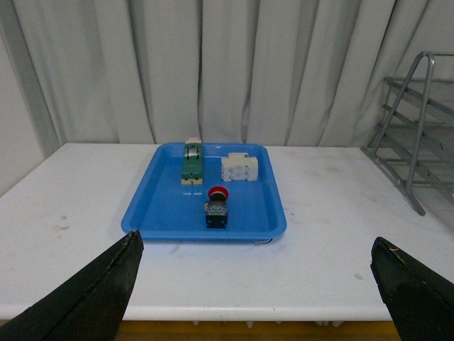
**Camera view: the blue tray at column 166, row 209 left or right of the gripper?**
left

**Determine the axial distance between the fingertips and the blue tray. Roughly is fine.**
35cm

